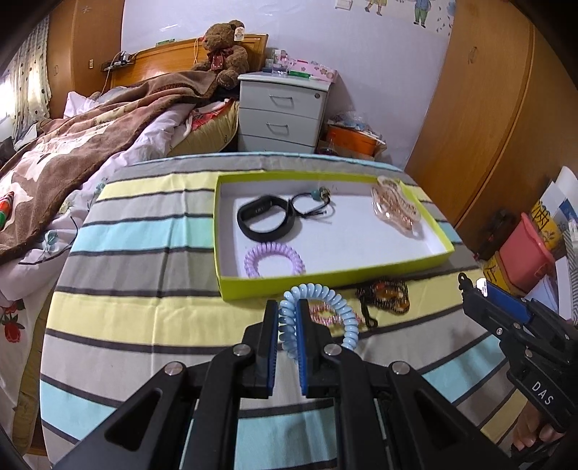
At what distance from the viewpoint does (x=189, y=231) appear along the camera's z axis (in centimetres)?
22.8

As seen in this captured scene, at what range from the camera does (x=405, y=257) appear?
248 mm

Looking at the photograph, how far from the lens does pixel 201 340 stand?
15.8 centimetres

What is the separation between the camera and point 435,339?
17.9 centimetres

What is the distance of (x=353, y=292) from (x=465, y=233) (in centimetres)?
77.8

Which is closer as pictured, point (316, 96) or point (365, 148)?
point (316, 96)

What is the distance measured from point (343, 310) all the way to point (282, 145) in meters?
1.010

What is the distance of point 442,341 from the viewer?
0.583 feet

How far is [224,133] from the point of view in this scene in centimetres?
88.1

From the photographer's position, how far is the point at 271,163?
34.7 cm

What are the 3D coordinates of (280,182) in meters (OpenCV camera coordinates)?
(-0.007, -0.086, 0.277)

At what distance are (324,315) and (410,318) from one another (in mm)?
94

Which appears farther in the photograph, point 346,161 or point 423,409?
point 346,161

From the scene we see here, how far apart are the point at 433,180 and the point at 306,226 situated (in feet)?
3.197

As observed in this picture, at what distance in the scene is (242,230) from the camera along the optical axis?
0.748 ft

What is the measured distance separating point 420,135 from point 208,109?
1217 mm

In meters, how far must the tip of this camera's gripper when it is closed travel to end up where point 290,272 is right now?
0.080

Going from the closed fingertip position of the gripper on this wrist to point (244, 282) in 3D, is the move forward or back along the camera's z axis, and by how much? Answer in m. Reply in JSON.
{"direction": "forward", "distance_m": 0.034}

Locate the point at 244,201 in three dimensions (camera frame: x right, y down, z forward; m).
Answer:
(-0.052, -0.059, 0.271)

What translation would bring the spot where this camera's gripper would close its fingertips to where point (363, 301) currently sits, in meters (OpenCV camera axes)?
(0.072, 0.014, 0.063)

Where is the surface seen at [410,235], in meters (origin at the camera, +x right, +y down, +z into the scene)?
(0.175, -0.019, 0.278)

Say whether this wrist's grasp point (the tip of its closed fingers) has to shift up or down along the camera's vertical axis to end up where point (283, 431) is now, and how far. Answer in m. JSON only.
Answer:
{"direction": "down", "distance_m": 0.097}

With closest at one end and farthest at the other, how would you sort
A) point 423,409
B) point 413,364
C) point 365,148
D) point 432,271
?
point 423,409, point 413,364, point 432,271, point 365,148

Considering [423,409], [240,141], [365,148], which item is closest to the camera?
[423,409]

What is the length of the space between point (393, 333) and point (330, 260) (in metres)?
0.098

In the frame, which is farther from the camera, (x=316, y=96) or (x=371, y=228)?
(x=316, y=96)

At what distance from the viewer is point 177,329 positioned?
15.9cm
